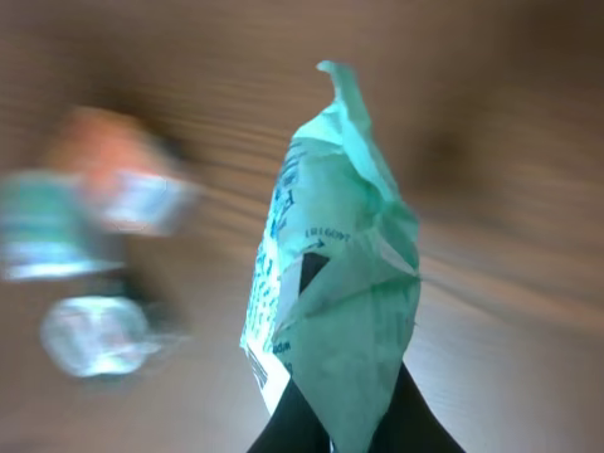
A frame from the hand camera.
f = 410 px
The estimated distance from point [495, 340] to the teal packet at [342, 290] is 0.19 m.
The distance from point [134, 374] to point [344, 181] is 0.30 m.
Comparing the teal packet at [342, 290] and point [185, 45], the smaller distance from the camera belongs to the teal packet at [342, 290].
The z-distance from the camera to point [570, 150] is 0.20 m.
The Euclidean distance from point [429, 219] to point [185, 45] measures 0.21 m.
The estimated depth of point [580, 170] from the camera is 0.20 m.
